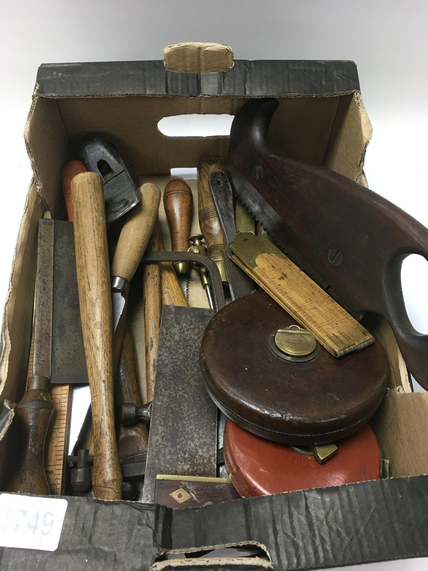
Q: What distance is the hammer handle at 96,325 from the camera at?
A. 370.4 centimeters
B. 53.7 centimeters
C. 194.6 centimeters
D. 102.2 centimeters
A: B
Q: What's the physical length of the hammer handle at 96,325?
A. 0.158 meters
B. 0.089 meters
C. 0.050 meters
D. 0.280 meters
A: D
